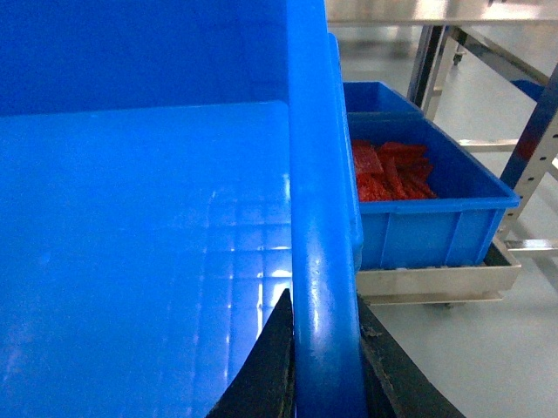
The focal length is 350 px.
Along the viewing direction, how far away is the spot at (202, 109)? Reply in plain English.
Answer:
Roughly 12.0in from the viewpoint.
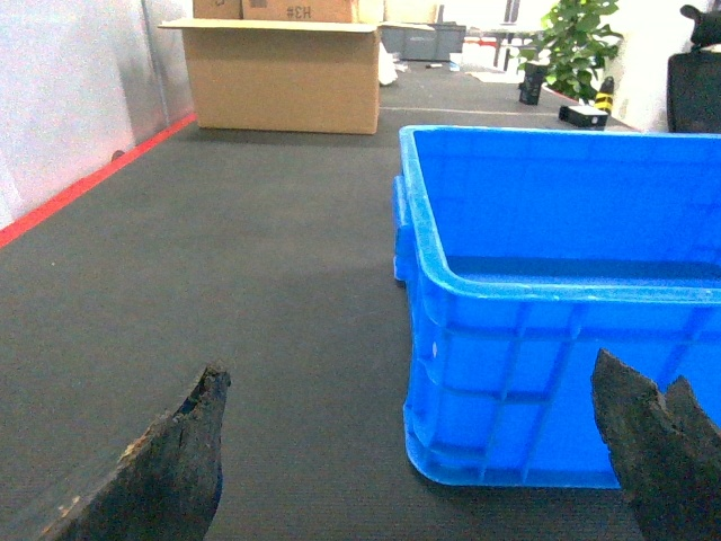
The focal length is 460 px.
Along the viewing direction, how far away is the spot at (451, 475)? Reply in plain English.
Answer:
Roughly 12.2in from the viewpoint.
